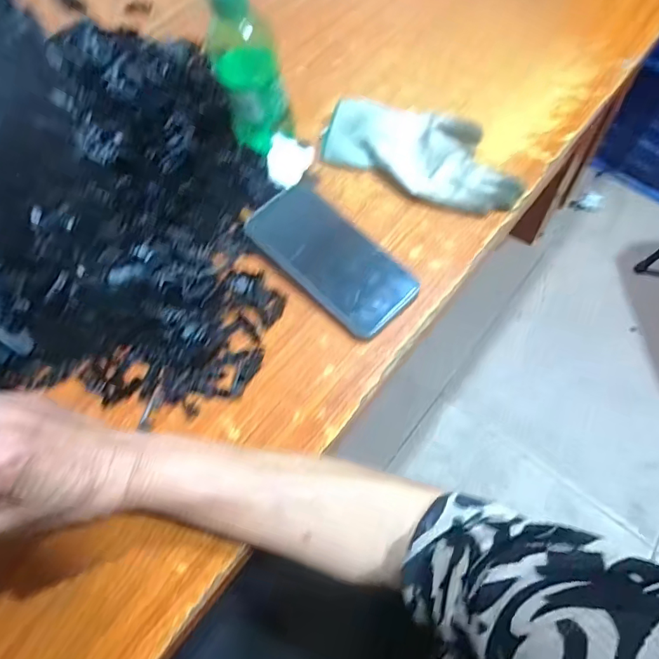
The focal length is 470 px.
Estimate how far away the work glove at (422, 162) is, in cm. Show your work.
Opposite edges: (324, 130), (524, 188)
True size across the line of sight: about 21.6 cm
Apparent size = sqrt((524 - 324)^2 + (188 - 130)^2) = 208 px
Depth = focal length * true size / apparent size = 470 * 21.6 / 208 = 48.8 cm
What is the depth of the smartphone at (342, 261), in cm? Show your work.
Opposite edges: (268, 200), (395, 317)
True size across the line of sight: about 16.1 cm
Apparent size = sqrt((395 - 268)^2 + (317 - 200)^2) = 173 px
Depth = focal length * true size / apparent size = 470 * 16.1 / 173 = 43.7 cm
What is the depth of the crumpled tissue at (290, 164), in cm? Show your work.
Opposite edges: (296, 139), (276, 187)
True size across the line of sight: about 5.1 cm
Apparent size = sqrt((296 - 276)^2 + (187 - 139)^2) = 52 px
Depth = focal length * true size / apparent size = 470 * 5.1 / 52 = 46.1 cm
